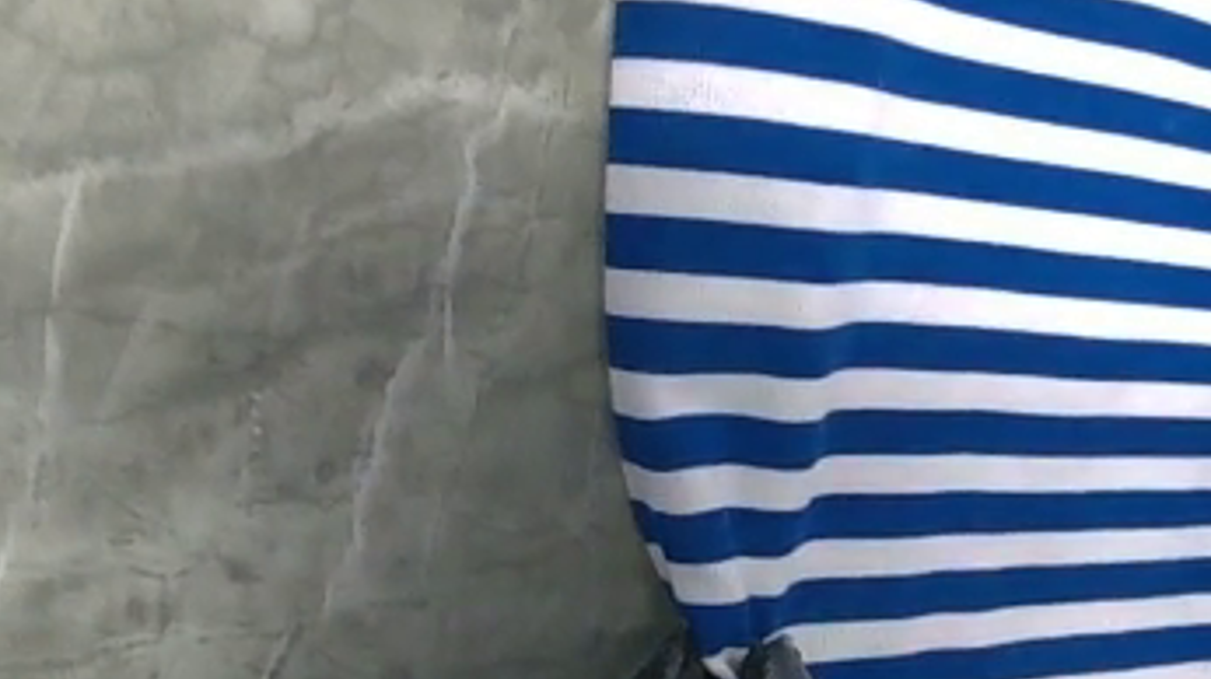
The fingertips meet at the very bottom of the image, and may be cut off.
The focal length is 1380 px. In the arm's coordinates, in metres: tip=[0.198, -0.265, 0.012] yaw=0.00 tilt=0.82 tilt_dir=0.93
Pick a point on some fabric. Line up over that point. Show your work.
Fabric: pixel (1177, 71)
Spot straight below the gripper: (708, 659)
Gap right in the picture ≈ 0.064 m
Gap up in the picture ≈ 0.064 m
Picture right, in the arm's axes = (cos(yaw), sin(yaw)) = (cos(0.00), sin(0.00)) = (1.000, 0.000)
Picture up, in the arm's axes = (-sin(yaw), cos(yaw)) = (0.000, 1.000)
Move = gap right * picture right + gap up * picture up = 0.064 * (1.000, 0.000) + 0.064 * (0.000, 1.000) = (0.064, 0.064) m
Goal = tip + move = (0.198, -0.265) + (0.064, 0.064) = (0.262, -0.201) m
Distance to move = sqrt(0.064^2 + 0.064^2) = 0.091 m
Lined up before moving (within 0.02 m)? 0.091 >= 0.02, so no
